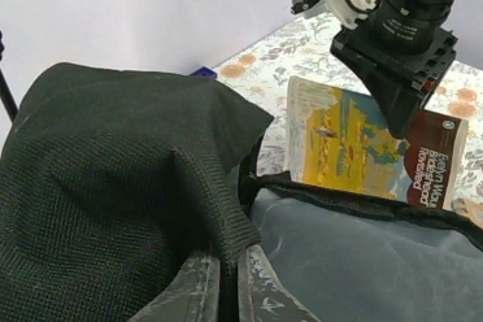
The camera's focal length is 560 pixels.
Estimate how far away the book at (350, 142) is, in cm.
59.8
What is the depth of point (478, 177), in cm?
70.6
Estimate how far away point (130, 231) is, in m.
0.138
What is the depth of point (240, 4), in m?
0.892
